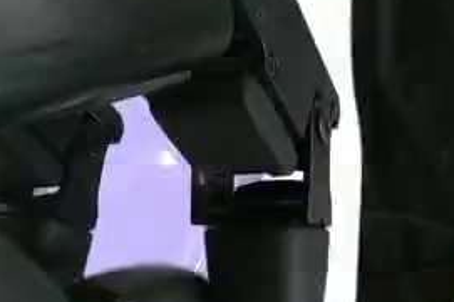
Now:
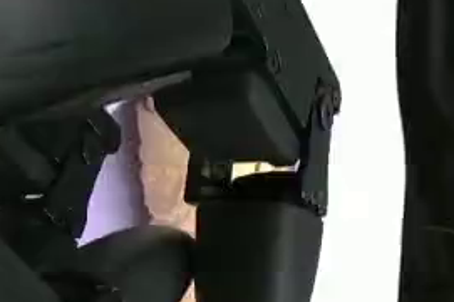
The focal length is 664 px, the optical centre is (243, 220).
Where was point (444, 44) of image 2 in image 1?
[393, 35]
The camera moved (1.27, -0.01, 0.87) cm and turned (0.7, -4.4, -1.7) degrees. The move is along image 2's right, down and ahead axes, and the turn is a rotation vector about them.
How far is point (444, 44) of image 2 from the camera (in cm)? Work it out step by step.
Match in image 1: (393, 35)
Lens distortion: small
Without the rotation = (393, 35) rotated by (-0.7, 4.4, 1.7) degrees = (452, 45)
Disparity in x = 452 - 444 = 8 px, too small to triangulate
Depth ~ 86.0 cm
